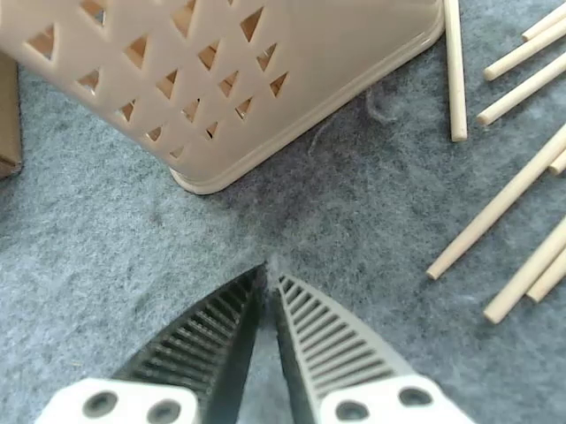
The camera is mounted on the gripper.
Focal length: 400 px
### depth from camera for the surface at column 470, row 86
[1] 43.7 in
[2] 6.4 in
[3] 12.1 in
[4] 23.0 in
2

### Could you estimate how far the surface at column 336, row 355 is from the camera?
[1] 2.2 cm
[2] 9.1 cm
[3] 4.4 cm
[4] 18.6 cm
2

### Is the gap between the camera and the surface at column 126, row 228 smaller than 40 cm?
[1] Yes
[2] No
1

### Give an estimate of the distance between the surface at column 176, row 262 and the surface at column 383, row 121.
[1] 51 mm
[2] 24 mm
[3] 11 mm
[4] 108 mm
4

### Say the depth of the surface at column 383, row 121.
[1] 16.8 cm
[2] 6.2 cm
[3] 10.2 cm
1

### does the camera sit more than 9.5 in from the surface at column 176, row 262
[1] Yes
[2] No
2

